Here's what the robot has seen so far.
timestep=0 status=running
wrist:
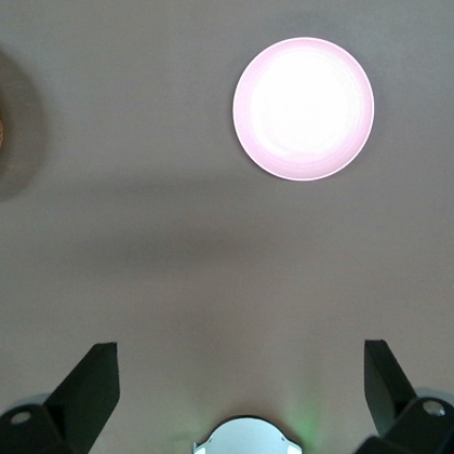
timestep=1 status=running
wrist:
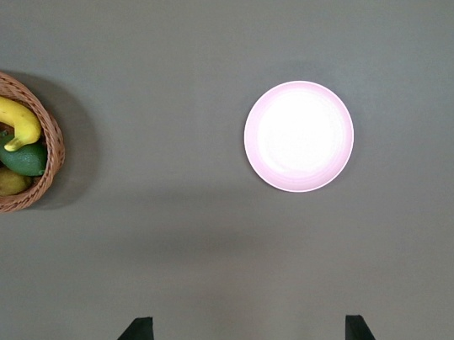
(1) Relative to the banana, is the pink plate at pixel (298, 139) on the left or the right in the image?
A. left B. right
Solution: B.
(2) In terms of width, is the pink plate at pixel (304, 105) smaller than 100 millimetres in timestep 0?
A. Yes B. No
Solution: B.
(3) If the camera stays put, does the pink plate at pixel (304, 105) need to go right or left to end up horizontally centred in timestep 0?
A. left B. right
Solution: A.
